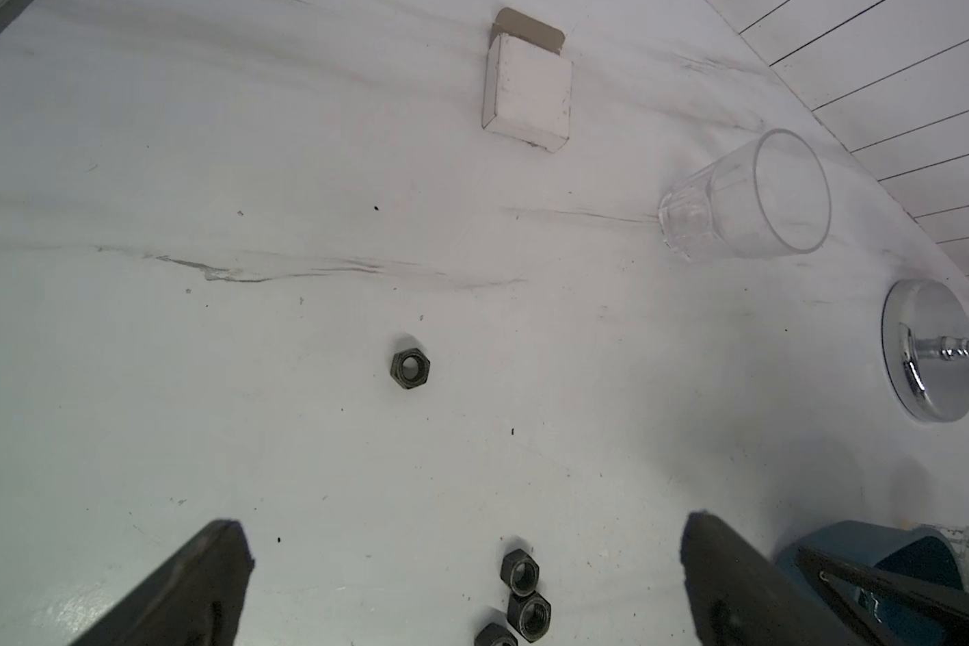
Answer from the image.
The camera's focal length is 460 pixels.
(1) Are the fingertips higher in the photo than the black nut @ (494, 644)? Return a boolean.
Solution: true
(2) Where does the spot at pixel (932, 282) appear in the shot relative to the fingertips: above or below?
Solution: above
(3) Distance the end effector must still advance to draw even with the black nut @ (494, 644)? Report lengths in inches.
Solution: 3.4 inches
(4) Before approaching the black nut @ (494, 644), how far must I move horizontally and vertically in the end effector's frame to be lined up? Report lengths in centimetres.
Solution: right: 2.8 centimetres and down: 21.3 centimetres
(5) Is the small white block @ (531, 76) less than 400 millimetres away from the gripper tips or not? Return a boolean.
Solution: true
